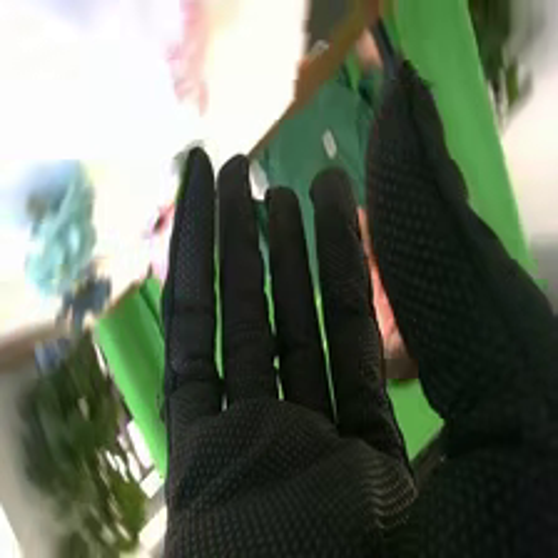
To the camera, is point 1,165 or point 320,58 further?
point 320,58

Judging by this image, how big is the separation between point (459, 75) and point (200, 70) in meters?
1.588

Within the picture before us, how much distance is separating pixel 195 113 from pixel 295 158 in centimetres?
60.6

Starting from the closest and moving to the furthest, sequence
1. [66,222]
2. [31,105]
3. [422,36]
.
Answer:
1. [31,105]
2. [66,222]
3. [422,36]

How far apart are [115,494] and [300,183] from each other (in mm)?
2684

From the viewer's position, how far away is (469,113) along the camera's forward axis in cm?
138.1

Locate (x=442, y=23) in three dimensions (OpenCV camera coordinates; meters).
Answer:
(0.784, -0.697, 1.362)

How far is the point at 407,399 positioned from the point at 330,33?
54.07 inches

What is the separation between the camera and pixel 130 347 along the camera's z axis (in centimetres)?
139.2

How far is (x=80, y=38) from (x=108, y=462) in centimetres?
312.7

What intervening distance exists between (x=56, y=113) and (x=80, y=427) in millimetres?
3117

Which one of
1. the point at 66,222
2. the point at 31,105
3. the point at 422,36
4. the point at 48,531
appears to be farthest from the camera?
the point at 48,531

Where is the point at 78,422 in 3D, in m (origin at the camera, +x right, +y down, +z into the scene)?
(-1.874, 0.753, 2.571)

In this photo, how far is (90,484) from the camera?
251.9 centimetres

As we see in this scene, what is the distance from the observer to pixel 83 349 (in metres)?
2.678

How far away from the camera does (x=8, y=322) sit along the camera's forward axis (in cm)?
22.1

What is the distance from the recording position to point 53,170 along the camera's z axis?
148 mm

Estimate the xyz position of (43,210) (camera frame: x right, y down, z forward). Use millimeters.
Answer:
(-139, -22, 163)

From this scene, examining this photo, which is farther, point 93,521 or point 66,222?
point 93,521

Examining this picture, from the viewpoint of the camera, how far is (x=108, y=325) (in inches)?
53.56

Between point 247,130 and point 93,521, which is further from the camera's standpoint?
point 93,521

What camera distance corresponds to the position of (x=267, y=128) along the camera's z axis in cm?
37.9

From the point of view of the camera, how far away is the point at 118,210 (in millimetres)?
228
